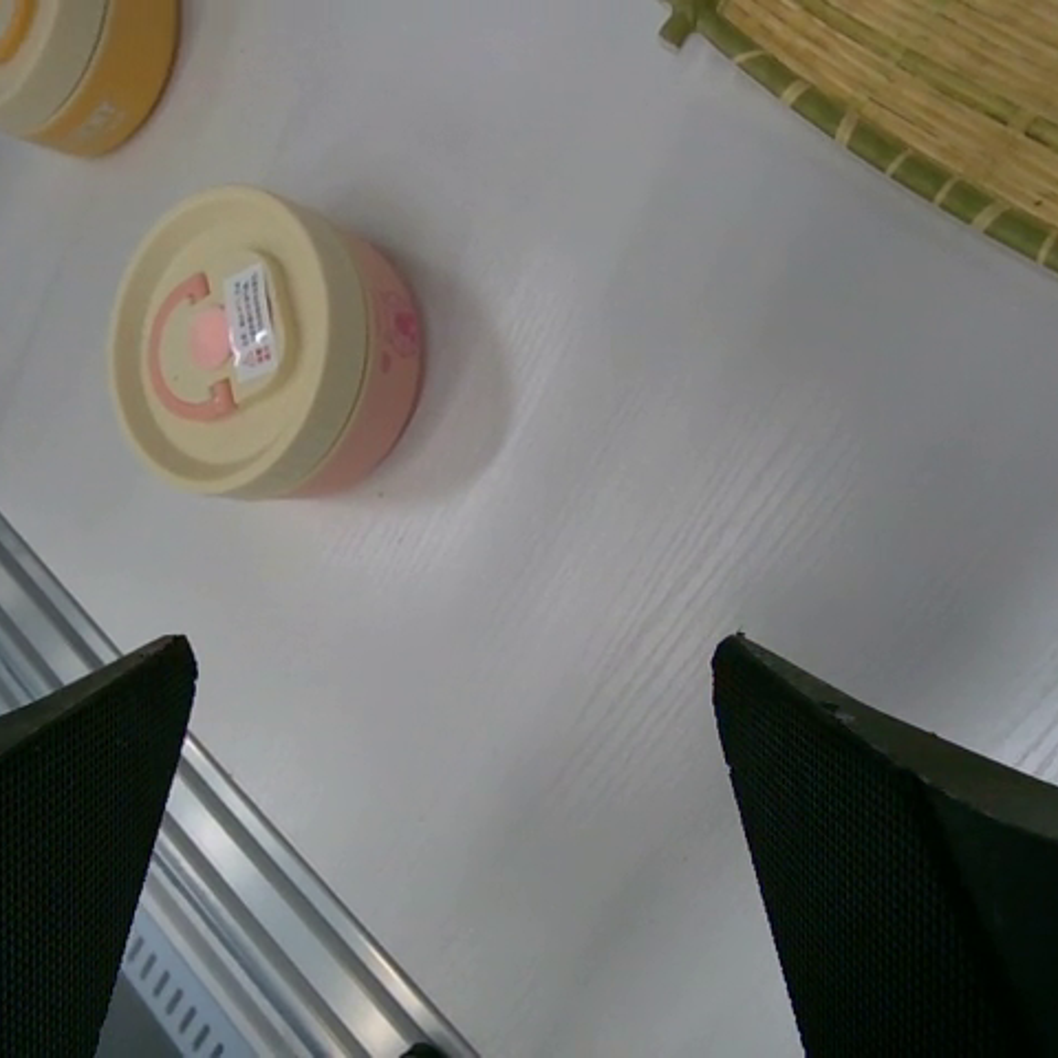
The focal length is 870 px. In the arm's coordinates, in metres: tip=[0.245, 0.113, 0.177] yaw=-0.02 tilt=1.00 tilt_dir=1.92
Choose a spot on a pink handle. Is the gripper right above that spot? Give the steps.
Pink handle: at (192, 292)
Where the gripper would land: (689, 608)
Error right in the image ≈ -0.171 m
Error up in the image ≈ 0.117 m
Image right, in the arm's axes = (cos(yaw), sin(yaw)) = (cos(-0.02), sin(-0.02)) = (1.000, -0.020)
Image up, in the arm's axes = (-sin(yaw), cos(yaw)) = (0.020, 1.000)
Move = error right × image right + error up × image up = -0.171 × (1.000, -0.020) + 0.117 × (0.020, 1.000) = (-0.169, 0.120) m
Goal = tip + move = (0.245, 0.113) + (-0.169, 0.120) = (0.076, 0.233) m
Length of the move = √((-0.169)² + 0.120²) = 0.207 m
Lined up (within 0.02 m)? 0.207 ≥ 0.02, so no
